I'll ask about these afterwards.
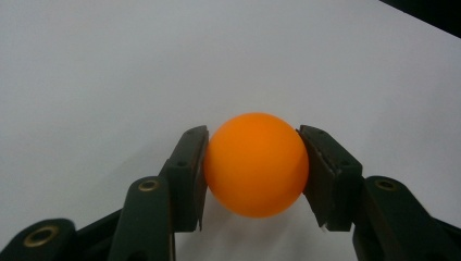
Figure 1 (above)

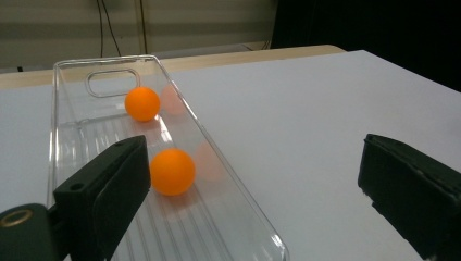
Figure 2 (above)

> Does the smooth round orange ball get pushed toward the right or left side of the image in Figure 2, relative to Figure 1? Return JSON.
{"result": "left"}
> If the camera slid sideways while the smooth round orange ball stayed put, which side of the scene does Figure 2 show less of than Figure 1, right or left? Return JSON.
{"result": "left"}
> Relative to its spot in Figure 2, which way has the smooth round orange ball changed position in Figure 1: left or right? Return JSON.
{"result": "right"}
